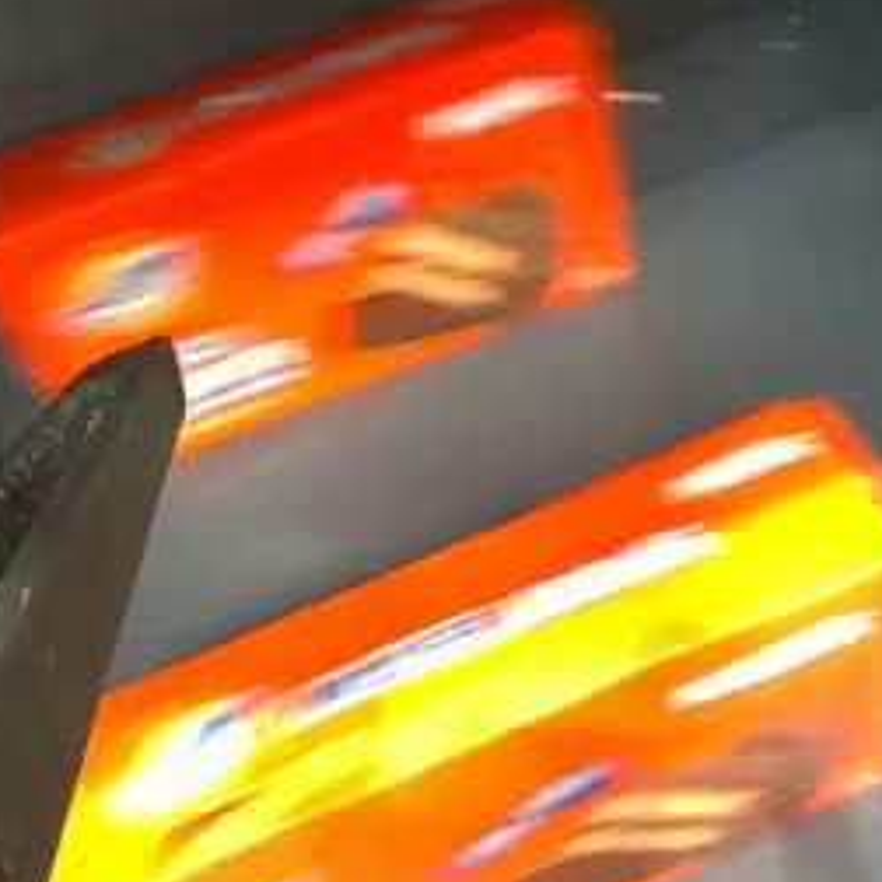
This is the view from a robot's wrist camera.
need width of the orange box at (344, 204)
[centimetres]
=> approx. 10.4 centimetres
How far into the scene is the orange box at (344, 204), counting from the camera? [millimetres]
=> approx. 328 millimetres
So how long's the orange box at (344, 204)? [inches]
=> approx. 7.1 inches
